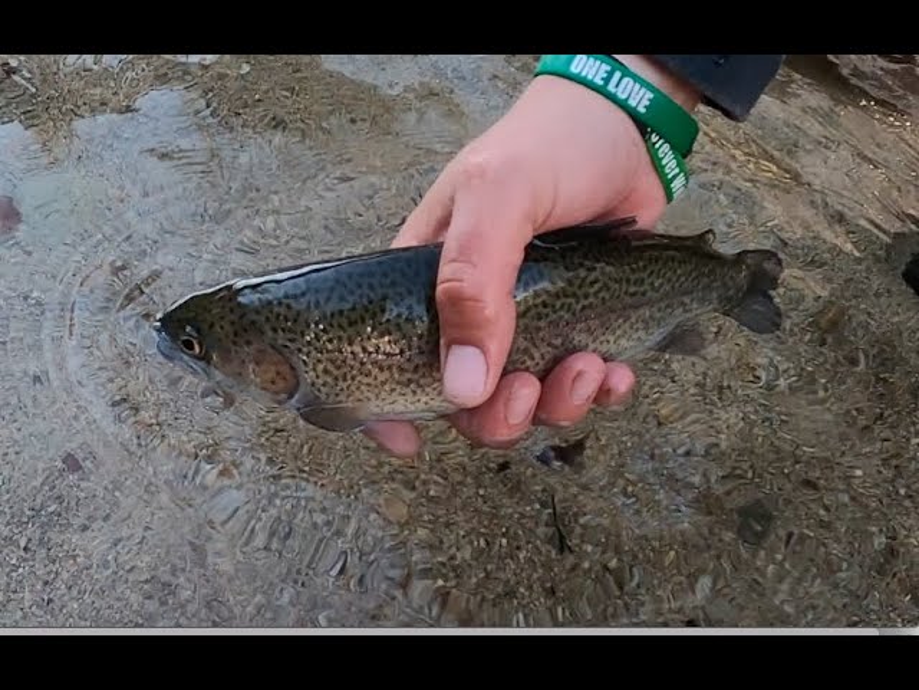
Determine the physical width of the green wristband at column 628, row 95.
0.013 meters
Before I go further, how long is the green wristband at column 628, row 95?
0.064 meters
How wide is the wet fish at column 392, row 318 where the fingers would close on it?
0.057 meters
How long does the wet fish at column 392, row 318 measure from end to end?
0.214 meters
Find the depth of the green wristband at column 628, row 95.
0.606 meters
